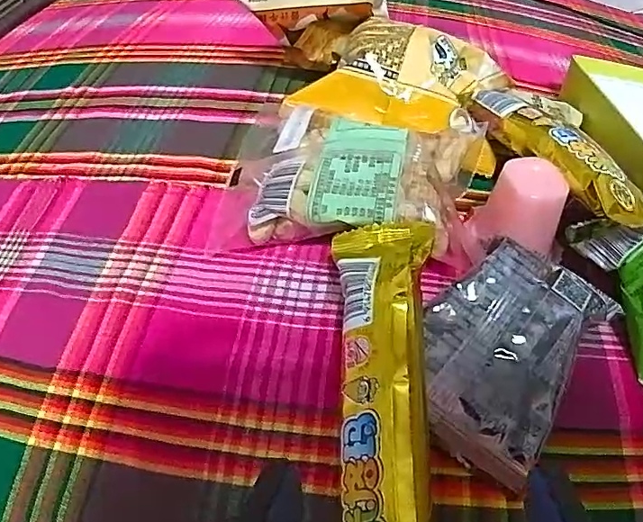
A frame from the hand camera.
Please estimate how far the long gold bar @ [381, 441] lies from the plaid cloth @ [52, 315]. (in cm) No need to be exact.
~14 centimetres
Of the two, the long gold bar @ [381, 441] and the grey packet @ [502, 360], which is closest to the camera?
The long gold bar is nearer.
What distance is there between the spot at pixel [374, 232] and the grey packet @ [502, 360], in cm? No need to be exact.
approx 6 centimetres
The spot at pixel [9, 41] vs the spot at pixel [374, 232]: is the first one farther from the camera? (Y/N)
Y.
60 centimetres: is the spot at pixel [478, 112] farther than that from the camera? (Y/N)
N.
